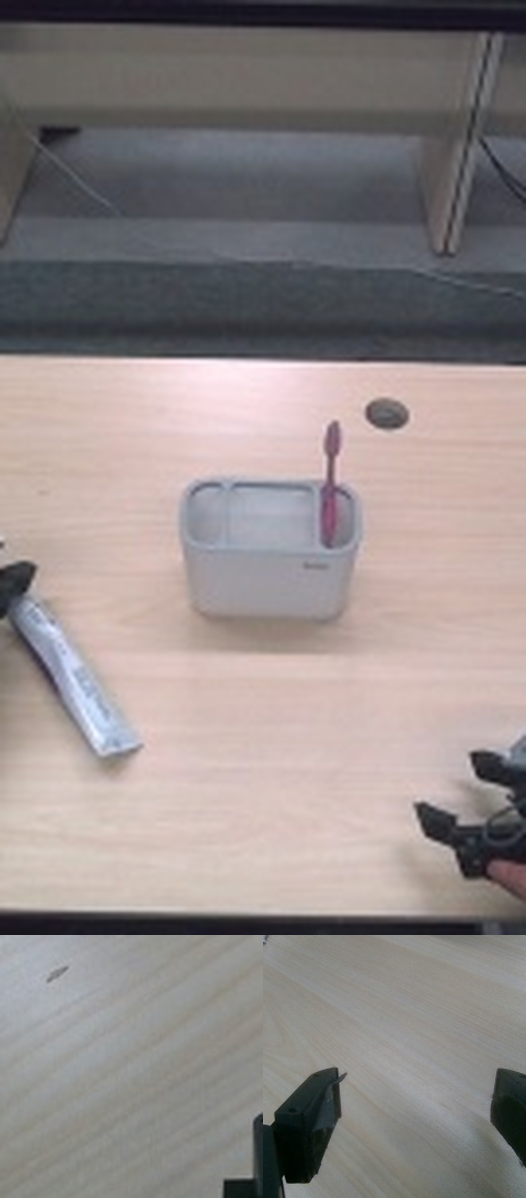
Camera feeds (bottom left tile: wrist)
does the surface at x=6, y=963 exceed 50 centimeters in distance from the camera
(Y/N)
N
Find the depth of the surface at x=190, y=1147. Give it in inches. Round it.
Around 6 inches.
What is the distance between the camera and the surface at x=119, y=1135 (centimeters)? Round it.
Roughly 16 centimeters from the viewpoint.
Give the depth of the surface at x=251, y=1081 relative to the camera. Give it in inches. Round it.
It's roughly 6 inches from the lens.
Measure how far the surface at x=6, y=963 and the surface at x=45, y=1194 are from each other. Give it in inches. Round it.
approx 4 inches
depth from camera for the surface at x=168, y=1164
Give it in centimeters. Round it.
That's 15 centimeters.
